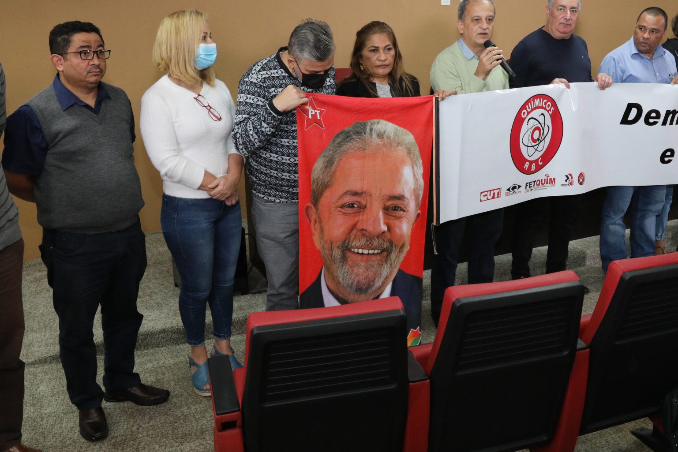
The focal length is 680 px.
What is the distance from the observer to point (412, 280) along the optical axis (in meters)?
3.31

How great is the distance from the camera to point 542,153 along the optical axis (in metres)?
3.56

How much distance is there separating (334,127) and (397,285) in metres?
0.84

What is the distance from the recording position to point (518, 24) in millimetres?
6214

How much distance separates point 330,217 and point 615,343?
1.33m

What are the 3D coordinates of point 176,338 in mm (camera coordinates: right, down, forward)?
(-852, 591, 3758)

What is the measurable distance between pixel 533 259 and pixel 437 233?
1.34 metres

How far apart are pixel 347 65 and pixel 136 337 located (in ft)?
11.3

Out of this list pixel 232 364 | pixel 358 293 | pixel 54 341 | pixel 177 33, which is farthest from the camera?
pixel 54 341

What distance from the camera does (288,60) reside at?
283 centimetres

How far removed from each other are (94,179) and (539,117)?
7.14 feet

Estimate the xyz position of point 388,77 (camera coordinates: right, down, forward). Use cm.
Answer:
(24, -71, 321)

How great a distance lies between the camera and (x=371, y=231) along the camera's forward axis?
123 inches

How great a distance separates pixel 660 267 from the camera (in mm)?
2091

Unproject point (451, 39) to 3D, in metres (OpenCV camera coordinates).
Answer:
(1.02, -1.68, 6.01)

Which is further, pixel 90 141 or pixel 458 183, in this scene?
pixel 458 183

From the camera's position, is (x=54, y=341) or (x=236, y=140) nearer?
(x=236, y=140)

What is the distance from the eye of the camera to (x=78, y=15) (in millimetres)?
4886

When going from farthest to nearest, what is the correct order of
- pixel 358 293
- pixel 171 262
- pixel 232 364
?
pixel 171 262 → pixel 358 293 → pixel 232 364

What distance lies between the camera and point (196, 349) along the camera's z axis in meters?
3.27

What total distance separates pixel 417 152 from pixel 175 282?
6.47 feet

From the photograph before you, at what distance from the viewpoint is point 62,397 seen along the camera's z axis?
10.7 feet

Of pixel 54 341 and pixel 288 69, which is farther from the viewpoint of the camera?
pixel 54 341
